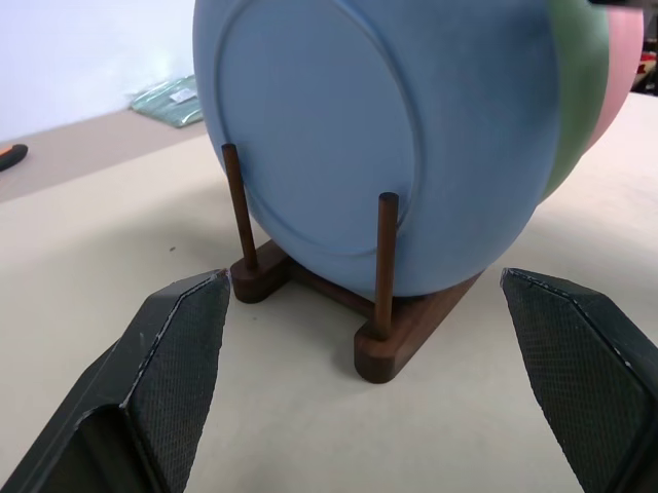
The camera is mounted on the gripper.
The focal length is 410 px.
Operator: i need the depth for point (x=304, y=366)
Report lengths in metres.
Robot: 0.208 metres.
Operator: what depth is point (x=481, y=23) at
Report lengths in metres.
Robot: 0.116 metres.
Operator: If I'm looking through this camera, how far away is point (x=490, y=250)? Report lengths in metres.
Robot: 0.163 metres.
Operator: Quick one: point (x=254, y=191) or point (x=333, y=48), which is farther out from the camera?
Robot: Point (x=254, y=191).
Operator: Which has the lower depth value, point (x=478, y=48) or point (x=497, y=238)?
Robot: Point (x=478, y=48).
Operator: Report the point-to-point distance between point (x=497, y=238) and point (x=490, y=250). Report lengths in metres.
Robot: 0.006 metres.
